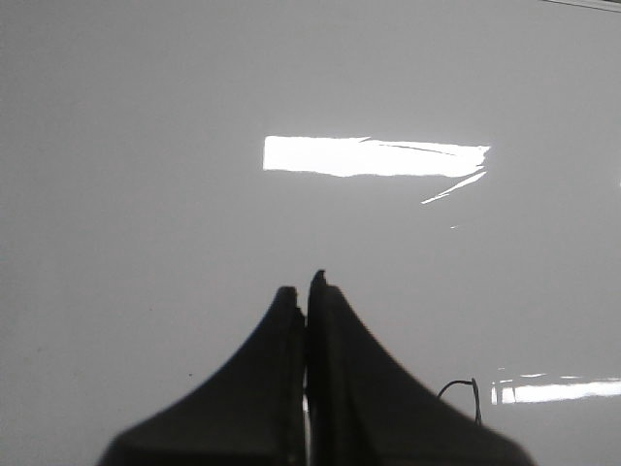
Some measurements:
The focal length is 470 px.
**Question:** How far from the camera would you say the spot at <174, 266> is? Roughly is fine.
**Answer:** 46cm.

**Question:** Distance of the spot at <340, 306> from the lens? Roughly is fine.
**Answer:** 11cm.

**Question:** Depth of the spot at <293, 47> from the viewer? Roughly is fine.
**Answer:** 56cm.

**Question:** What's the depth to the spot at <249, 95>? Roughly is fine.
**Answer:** 53cm.

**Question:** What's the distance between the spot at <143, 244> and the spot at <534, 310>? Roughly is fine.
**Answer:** 42cm.

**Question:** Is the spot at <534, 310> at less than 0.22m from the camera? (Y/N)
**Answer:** N.

